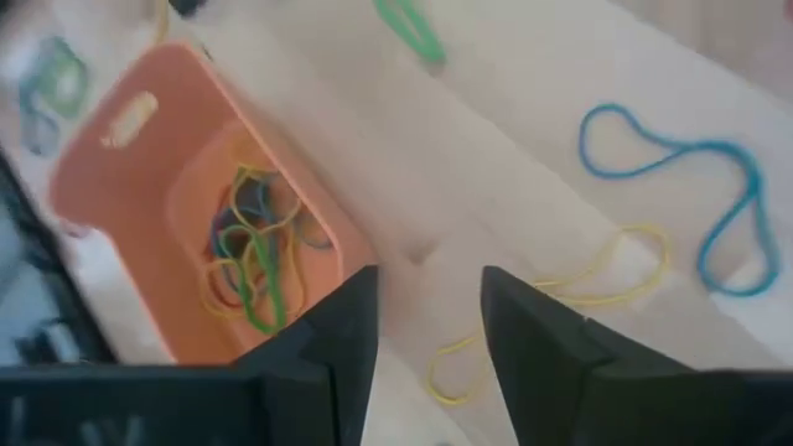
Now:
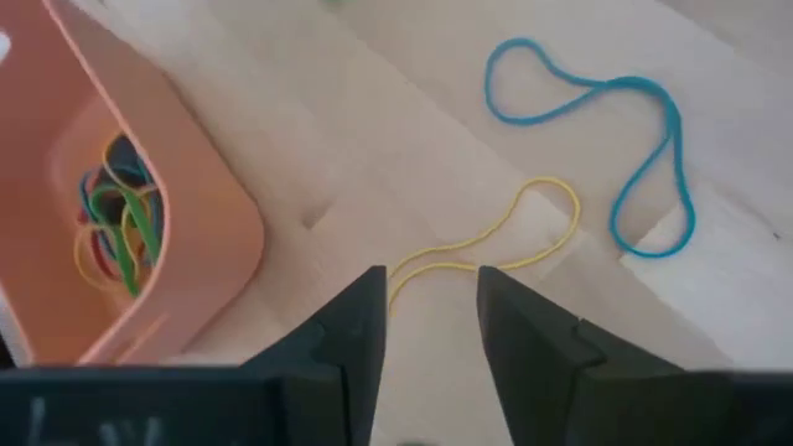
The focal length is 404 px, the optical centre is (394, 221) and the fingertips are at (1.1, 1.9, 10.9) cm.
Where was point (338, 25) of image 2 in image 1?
[436, 84]
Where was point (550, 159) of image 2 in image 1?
[641, 209]
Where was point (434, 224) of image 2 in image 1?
[533, 264]
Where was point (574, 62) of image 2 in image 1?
[660, 126]
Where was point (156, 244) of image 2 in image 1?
[274, 272]
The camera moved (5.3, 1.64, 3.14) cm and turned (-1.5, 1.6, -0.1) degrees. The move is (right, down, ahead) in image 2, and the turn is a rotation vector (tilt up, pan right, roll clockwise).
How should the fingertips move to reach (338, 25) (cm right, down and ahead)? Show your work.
Match in image 1: (436, 84)
Lens distortion: small
Without the rotation = (436, 84) rotated by (1.5, -1.6, 0.1) degrees = (425, 73)
Disparity in x = 425 − 338 = 87 px
Pixels from centre = 425 − 394 = 31 px
Depth = (focal length × move right − pixels from centre × move ahead) ÷ disparity = (404 × 5.3 − 31 × 3.14) ÷ 87 = (2141.2 − 97.34) ÷ 87 = 2043.86 ÷ 87 = 23.5 cm
Right of the camera ≈ -3.3 cm
Down from the camera ≈ -11.5 cm
Offset = (right, down, depth) − fingertips = (-3.3, -11.5, 23.5) − (1.1, 1.9, 10.9) = (-4.4, -13.4, 12.6) cm
Between the fingers? no
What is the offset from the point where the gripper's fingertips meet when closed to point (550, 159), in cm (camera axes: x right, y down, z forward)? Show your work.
Match in image 1: (641, 209)
Lens distortion: small
Without the rotation = (641, 209) rotated by (1.5, -1.6, 0.1) degrees = (626, 199)
Disparity in x = 626 − 550 = 76 px
Pixels from centre = 626 − 394 = 232 px
Depth = (focal length × move right − pixels from centre × move ahead) ÷ disparity = (404 × 5.3 − 232 × 3.14) ÷ 76 = (2141.2 − 728.48) ÷ 76 = 1412.72 ÷ 76 = 18.6 cm
Right of the camera = (x − centre x) × depth ÷ focal length = (550 − 394) × 18.6 ÷ 404 = 7.2 cm
Down from the camera = (y − centre y) × depth ÷ focal length = (159 − 221) × 18.6 ÷ 404 = -2.9 cm
Offset = (right, down, depth) − fingertips = (7.2, -2.9, 18.6) − (1.1, 1.9, 10.9) = (6.1, -4.8, 7.7) cm
Between the fingers? no
